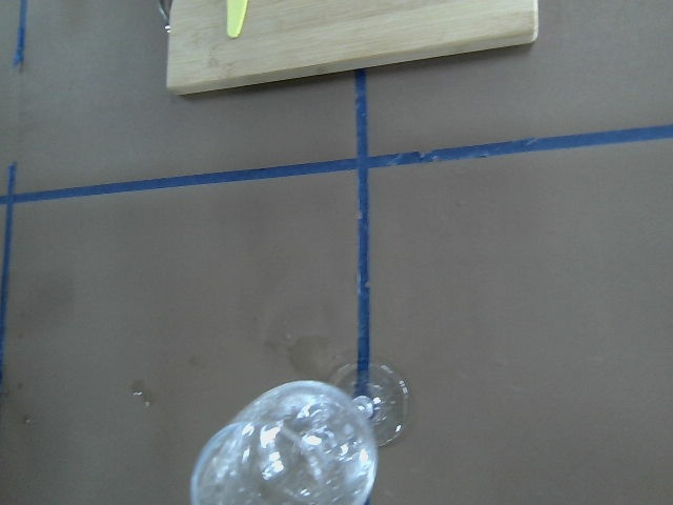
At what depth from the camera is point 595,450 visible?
344 millimetres

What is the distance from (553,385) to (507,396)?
34mm

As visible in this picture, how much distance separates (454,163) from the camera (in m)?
0.393

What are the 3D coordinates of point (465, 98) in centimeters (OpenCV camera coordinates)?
(10.4, -12.4, 39.6)

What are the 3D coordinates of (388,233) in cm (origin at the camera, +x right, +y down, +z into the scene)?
(4.2, -1.5, 40.4)

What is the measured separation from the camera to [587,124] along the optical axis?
0.366 m

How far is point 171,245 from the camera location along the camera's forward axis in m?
0.467

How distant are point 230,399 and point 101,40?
401 millimetres

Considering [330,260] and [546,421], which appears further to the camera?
[330,260]

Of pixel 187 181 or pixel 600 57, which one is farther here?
pixel 187 181

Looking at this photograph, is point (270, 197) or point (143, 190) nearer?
point (270, 197)

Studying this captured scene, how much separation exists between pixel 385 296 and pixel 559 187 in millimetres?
158

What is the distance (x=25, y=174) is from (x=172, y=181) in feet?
0.633

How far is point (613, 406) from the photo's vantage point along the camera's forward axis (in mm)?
343

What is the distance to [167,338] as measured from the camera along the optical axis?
0.458 meters

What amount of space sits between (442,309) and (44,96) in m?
0.486

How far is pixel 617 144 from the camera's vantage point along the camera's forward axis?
0.359m

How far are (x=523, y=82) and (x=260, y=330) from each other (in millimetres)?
300

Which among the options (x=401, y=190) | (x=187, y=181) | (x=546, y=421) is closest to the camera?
(x=546, y=421)

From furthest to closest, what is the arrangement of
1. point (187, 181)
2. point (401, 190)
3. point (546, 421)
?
point (187, 181), point (401, 190), point (546, 421)

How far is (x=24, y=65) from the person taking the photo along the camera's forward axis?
551 mm

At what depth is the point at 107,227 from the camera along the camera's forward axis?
0.492 m

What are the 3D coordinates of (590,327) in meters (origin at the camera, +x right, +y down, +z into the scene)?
(0.183, 0.056, 0.352)
